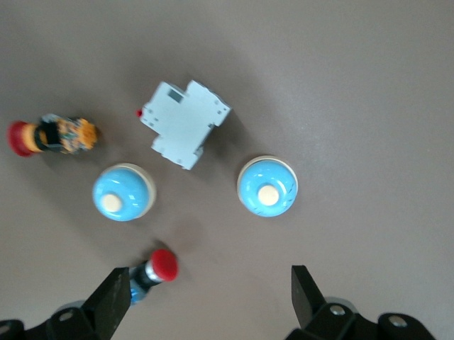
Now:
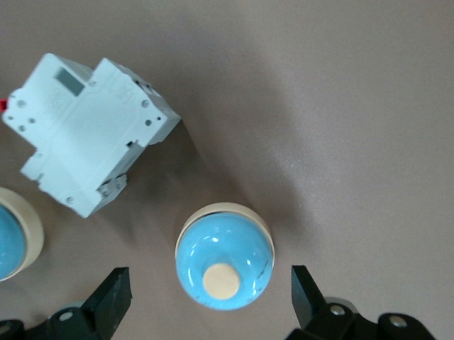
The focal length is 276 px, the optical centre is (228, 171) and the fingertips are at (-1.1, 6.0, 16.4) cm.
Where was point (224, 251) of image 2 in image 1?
[267, 180]
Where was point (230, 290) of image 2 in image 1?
[274, 199]
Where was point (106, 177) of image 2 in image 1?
[197, 145]
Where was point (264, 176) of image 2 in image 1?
[285, 137]
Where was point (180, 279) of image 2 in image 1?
[243, 201]
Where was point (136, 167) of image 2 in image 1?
[208, 141]
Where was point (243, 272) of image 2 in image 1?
[280, 189]
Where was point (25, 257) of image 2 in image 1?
[148, 203]
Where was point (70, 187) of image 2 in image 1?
[179, 153]
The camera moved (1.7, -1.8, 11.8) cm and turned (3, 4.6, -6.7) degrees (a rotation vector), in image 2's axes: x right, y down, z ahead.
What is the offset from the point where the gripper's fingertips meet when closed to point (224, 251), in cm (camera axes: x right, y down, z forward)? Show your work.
Match in image 1: (267, 180)
Lens distortion: small
With the camera's turn undone = (267, 180) rotated by (-3, -4.6, 6.7) degrees = (243, 198)
Shift in y = 198 − 251 = -53 px
Pixels from centre = 198 − 171 = 27 px
Depth = (focal length × move down − pixels from centre × move ahead) ÷ shift = (276 × (-1.8) − 27 × 11.8) ÷ (-53) = (-496.8 − 318.6) ÷ (-53) = -815.4 ÷ (-53) = 15.4 cm
Right of the camera = (x − centre x) × depth ÷ focal length = (224 − 228) × 15.4 ÷ 276 = -0.2 cm
Down from the camera = (y − centre y) × depth ÷ focal length = (251 − 171) × 15.4 ÷ 276 = 4.5 cm
Offset = (right, down, depth) − fingertips = (-0.2, 4.5, 15.4) − (-1.1, 6.0, 16.4) = (0.9, -1.5, -1.0) cm
Between the fingers? maybe
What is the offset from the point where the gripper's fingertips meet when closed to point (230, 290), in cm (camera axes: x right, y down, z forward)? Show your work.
Match in image 1: (274, 199)
Lens distortion: small
With the camera's turn undone = (274, 199) rotated by (-3, -4.6, 6.7) degrees = (247, 217)
Shift in y = 217 − 290 = -73 px
Pixels from centre = 217 − 171 = 46 px
Depth = (focal length × move down − pixels from centre × move ahead) ÷ shift = (276 × (-1.8) − 46 × 11.8) ÷ (-73) = (-496.8 − 542.8) ÷ (-73) = -1039.6 ÷ (-73) = 14.2 cm
Right of the camera = (x − centre x) × depth ÷ focal length = (230 − 228) × 14.2 ÷ 276 = 0.1 cm
Down from the camera = (y − centre y) × depth ÷ focal length = (290 − 171) × 14.2 ÷ 276 = 6.1 cm
Offset = (right, down, depth) − fingertips = (0.1, 6.1, 14.2) − (-1.1, 6.0, 16.4) = (1.2, 0.1, -2.2) cm
Between the fingers? yes
